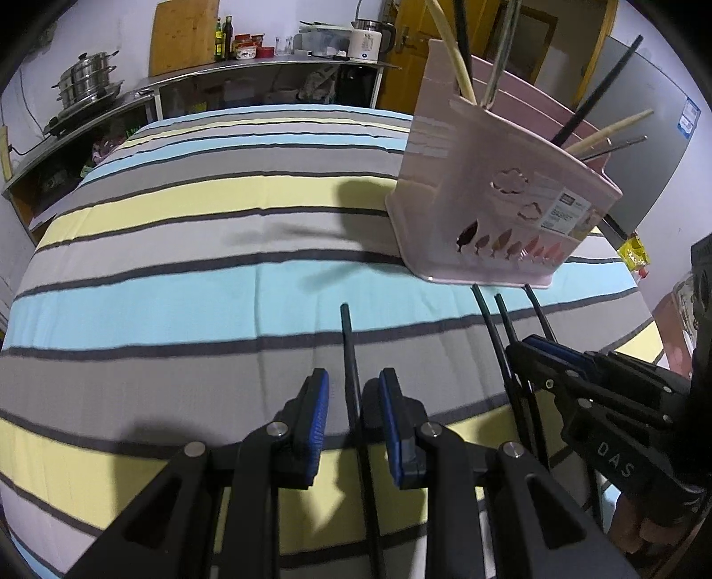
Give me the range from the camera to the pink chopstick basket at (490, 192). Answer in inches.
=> 4.7 in or so.
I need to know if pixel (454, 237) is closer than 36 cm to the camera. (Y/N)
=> Y
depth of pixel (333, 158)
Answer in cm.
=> 23.6 cm from the camera.
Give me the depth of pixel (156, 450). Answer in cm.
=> Looks like 8.8 cm.
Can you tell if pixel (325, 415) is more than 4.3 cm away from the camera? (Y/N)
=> Y
